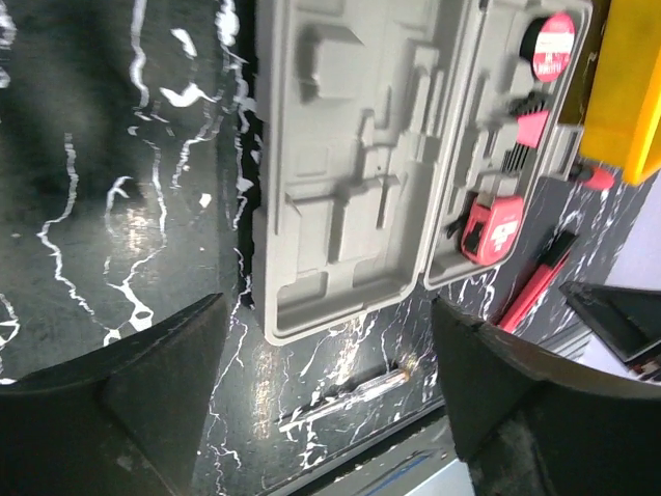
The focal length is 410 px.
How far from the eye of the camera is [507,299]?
46.4 centimetres

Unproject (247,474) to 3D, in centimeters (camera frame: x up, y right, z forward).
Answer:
(-17.5, -6.4, 30.9)

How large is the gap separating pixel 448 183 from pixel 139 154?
185 millimetres

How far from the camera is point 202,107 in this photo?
0.582 feet

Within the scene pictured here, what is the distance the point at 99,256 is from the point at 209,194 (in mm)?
56

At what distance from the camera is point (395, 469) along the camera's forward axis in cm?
47.7

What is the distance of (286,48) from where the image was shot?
165 mm

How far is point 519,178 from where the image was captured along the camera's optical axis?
0.342m

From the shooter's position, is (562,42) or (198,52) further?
(562,42)

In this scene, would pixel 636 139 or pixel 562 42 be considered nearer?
pixel 562 42

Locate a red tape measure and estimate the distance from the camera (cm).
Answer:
[493, 228], 31.3 cm

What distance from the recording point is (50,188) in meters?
0.156

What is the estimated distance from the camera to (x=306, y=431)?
33.2 cm

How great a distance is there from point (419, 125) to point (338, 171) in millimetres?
55

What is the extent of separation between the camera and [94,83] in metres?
0.151

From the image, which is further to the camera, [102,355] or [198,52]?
[198,52]

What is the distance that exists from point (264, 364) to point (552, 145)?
0.279 meters

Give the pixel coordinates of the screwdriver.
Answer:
(351,397)

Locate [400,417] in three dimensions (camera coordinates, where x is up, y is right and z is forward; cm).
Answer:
(-18.1, 7.4, 42.8)
